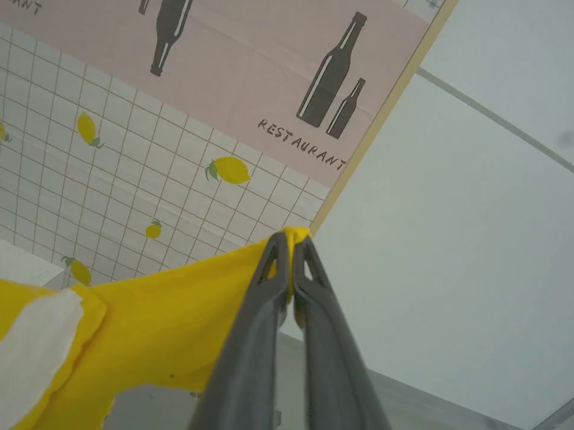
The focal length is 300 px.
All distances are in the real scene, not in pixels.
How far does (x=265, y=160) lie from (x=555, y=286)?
0.88 meters

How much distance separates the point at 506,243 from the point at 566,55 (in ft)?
1.45

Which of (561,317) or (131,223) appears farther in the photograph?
(561,317)

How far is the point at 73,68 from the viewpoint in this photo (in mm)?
499

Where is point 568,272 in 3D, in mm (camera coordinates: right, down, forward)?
(765, 155, 793)

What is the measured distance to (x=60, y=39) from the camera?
48.2cm

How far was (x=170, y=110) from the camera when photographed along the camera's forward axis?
518 mm

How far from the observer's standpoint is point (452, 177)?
713 mm

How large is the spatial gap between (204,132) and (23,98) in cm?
35.4

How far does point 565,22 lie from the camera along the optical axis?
0.58 m

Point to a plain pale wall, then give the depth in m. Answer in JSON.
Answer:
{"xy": [494, 239], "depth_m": 0.768}

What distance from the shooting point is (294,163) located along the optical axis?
0.54 m

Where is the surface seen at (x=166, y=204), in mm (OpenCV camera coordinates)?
(-243, -21, 588)

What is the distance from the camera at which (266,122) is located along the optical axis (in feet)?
1.70

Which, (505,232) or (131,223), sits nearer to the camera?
(131,223)

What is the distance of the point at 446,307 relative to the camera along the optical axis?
85.7 centimetres

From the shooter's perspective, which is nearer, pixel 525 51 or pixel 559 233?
pixel 525 51

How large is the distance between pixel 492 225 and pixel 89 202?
0.95 metres
